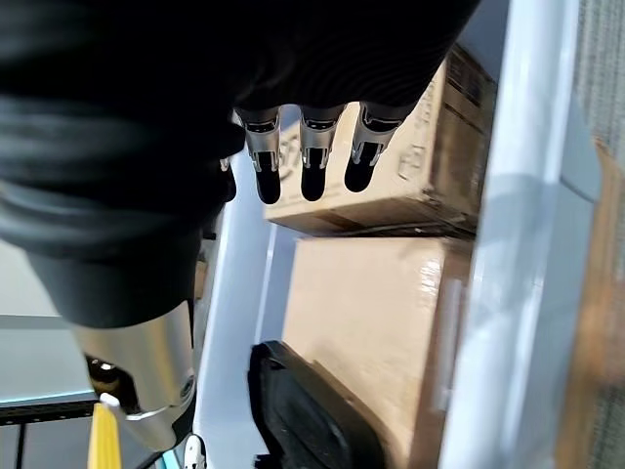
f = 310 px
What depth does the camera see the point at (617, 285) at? It's 42.4 centimeters away.
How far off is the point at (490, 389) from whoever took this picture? Its depth is about 15.3 centimeters.
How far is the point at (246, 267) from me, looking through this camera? That's 46.4 centimeters.
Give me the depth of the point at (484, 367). Looks like 15.4 centimeters.
